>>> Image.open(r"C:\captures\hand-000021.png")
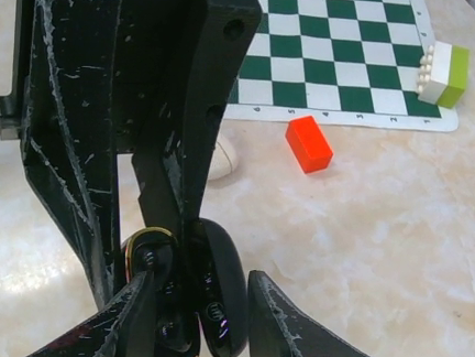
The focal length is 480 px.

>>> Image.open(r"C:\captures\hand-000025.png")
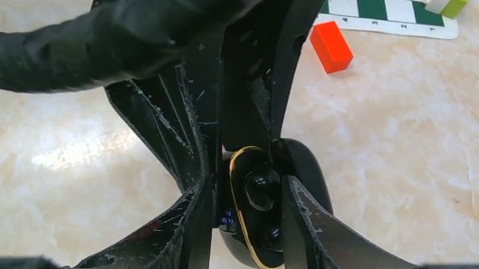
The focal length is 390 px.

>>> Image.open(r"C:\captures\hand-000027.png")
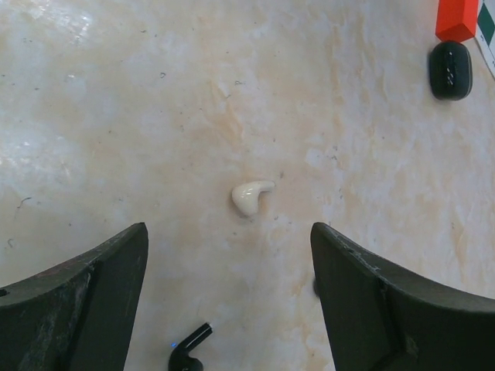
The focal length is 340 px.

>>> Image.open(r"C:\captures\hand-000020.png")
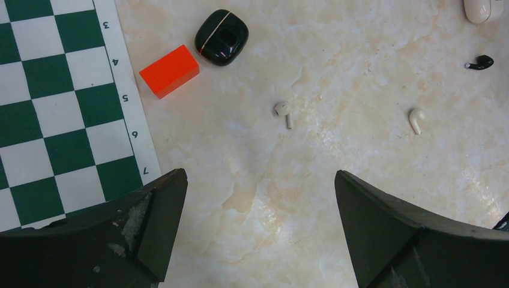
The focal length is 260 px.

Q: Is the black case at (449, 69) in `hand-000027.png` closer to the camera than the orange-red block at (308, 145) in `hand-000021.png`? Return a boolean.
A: true
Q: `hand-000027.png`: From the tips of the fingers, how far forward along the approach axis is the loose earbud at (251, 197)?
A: 3.5 centimeters
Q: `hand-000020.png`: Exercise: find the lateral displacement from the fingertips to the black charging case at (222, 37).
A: left: 3.6 centimeters
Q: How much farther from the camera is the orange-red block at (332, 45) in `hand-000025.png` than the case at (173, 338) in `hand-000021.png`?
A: 25.8 centimeters
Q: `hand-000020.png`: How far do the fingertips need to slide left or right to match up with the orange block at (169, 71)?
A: left: 8.4 centimeters
